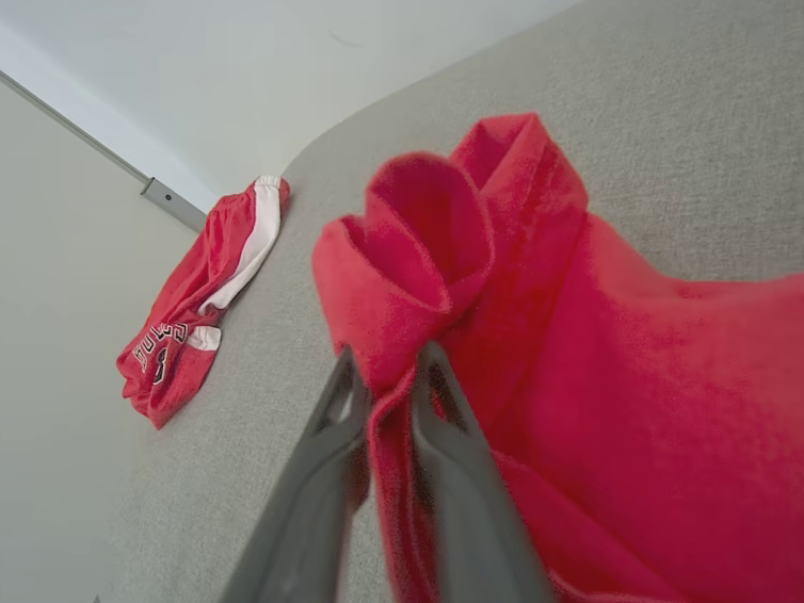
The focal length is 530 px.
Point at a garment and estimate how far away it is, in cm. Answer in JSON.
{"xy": [166, 358], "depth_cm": 38.5}
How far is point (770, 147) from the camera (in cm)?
18.2
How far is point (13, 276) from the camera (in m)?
0.859
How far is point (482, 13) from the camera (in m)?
0.512
